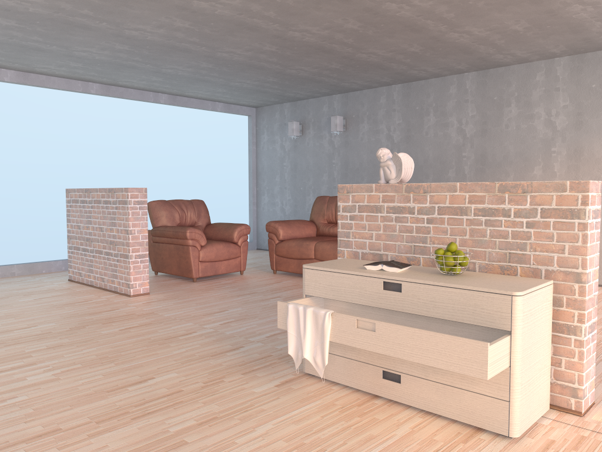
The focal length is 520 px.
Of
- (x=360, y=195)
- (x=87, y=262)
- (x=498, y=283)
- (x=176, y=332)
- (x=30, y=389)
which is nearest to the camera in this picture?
(x=498, y=283)

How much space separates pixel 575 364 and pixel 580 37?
3830 millimetres

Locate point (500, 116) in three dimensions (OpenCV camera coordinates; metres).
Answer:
(2.36, -1.29, 6.18)

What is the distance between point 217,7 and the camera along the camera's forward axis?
413 cm

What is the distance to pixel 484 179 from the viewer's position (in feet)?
20.8

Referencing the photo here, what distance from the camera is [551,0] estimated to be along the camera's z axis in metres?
4.01

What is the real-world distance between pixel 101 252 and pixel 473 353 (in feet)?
14.4

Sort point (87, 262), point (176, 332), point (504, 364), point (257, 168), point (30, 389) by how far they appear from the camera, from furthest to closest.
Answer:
1. point (257, 168)
2. point (87, 262)
3. point (176, 332)
4. point (30, 389)
5. point (504, 364)

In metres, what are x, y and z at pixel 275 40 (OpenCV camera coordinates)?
(-0.25, -1.79, 5.03)

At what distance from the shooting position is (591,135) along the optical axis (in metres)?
5.53

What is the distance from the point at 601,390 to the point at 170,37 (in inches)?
175

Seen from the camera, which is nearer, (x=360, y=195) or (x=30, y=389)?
(x=30, y=389)

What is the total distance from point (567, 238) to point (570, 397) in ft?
2.38

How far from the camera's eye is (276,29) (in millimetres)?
4681

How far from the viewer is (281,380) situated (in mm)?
2804

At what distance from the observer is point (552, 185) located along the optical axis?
7.80 ft

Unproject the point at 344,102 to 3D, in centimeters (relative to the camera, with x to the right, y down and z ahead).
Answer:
(65, -184, 774)

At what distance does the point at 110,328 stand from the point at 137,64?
3.36 metres

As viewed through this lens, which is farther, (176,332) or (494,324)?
(176,332)

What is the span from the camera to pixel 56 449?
6.75 feet

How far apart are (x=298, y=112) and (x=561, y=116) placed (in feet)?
13.0

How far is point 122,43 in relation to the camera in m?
5.11

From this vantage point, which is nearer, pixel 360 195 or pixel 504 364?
pixel 504 364
